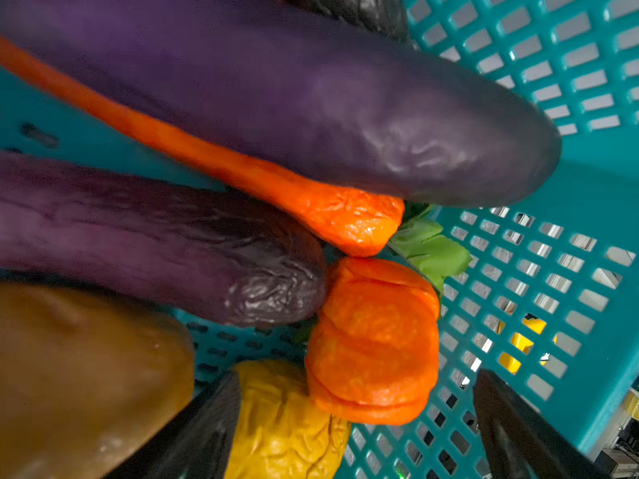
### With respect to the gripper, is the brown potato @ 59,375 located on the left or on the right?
Left, no doubt.

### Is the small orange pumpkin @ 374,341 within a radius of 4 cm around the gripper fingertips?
yep

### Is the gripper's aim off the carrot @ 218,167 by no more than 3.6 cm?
nope

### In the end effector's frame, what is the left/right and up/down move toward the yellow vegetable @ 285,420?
Shift 2.8 cm left and 2.8 cm down.

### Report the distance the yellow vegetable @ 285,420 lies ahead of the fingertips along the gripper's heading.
About 0.5 cm, forward only.

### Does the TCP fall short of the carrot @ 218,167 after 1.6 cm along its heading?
yep

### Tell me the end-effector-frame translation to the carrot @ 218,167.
Go 4.6 cm left, 6.5 cm up and 3.0 cm forward.

